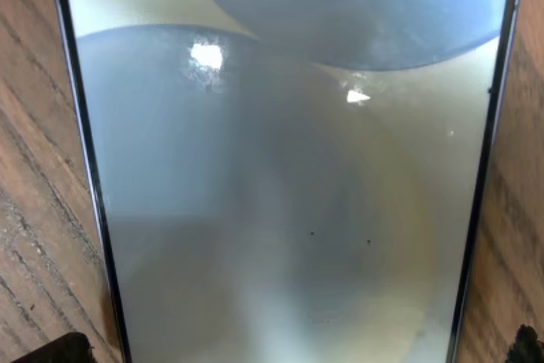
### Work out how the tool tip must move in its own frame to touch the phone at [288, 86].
0.003 metres left, 0.056 metres up and 0.016 metres forward, relative to the hand.

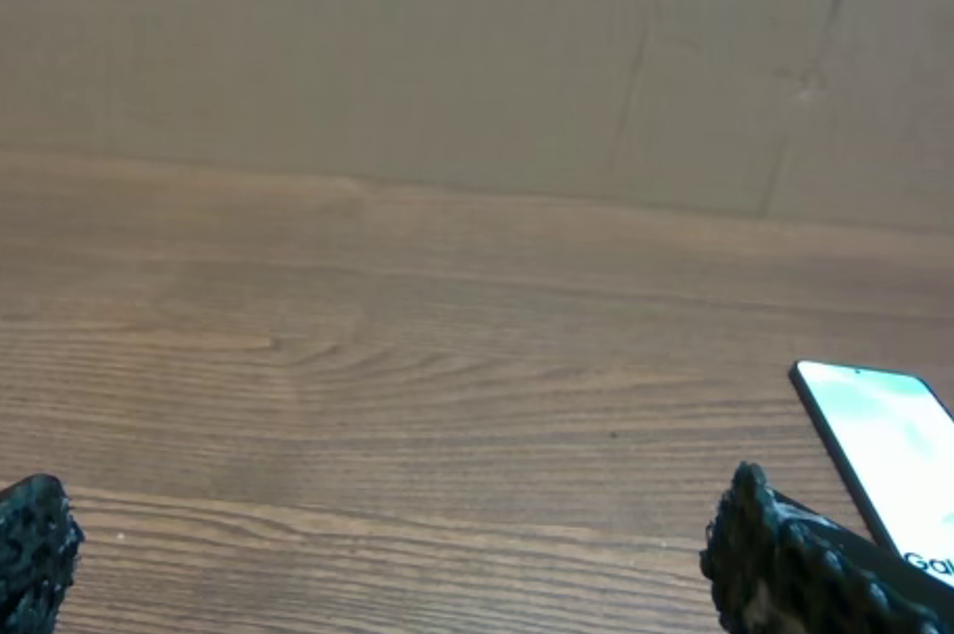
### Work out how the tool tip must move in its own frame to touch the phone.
0.255 metres right, 0.168 metres down and 0.162 metres forward, relative to the hand.

